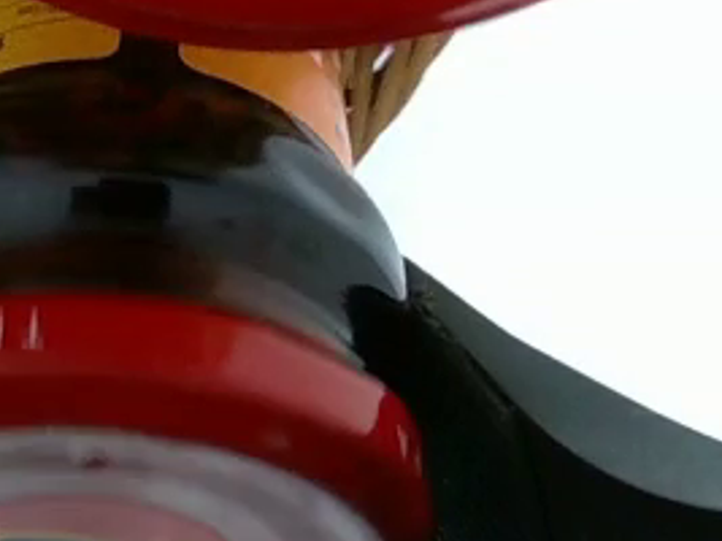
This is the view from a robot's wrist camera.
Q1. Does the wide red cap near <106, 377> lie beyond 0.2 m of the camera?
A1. no

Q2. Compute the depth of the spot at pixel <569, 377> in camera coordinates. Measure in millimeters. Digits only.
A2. 103

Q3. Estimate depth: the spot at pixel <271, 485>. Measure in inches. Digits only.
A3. 3.3

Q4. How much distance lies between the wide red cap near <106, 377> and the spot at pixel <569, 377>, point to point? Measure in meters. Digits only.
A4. 0.046

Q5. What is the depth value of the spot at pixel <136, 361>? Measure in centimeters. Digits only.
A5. 7.6

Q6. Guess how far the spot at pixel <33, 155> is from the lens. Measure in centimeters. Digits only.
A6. 8.9

